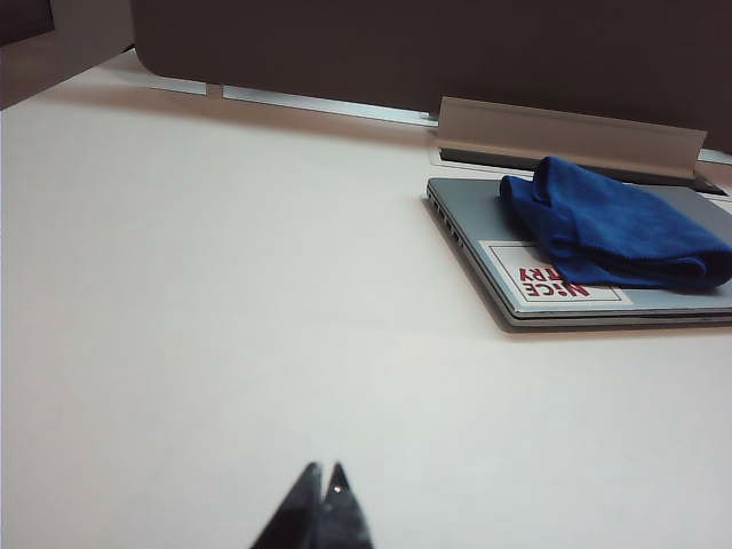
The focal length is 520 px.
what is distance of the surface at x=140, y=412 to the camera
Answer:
About 0.274 m
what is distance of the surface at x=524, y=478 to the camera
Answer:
About 0.268 m
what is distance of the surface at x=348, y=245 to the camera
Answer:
About 0.448 m
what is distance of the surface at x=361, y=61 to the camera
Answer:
About 0.740 m
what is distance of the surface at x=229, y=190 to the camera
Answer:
About 0.509 m
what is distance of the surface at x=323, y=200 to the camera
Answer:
About 0.517 m
